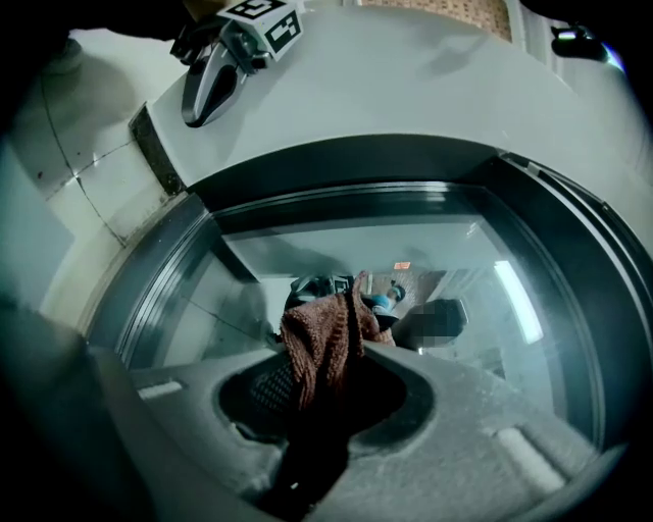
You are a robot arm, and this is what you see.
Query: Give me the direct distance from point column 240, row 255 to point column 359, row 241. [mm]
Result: 450 mm.
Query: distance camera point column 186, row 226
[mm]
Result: 307 mm.
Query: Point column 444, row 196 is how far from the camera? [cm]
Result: 29.8 cm.
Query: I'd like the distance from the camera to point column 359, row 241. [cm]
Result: 45.2 cm.
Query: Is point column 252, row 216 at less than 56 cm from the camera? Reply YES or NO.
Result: YES.
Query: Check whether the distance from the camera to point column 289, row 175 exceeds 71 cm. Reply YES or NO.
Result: NO.
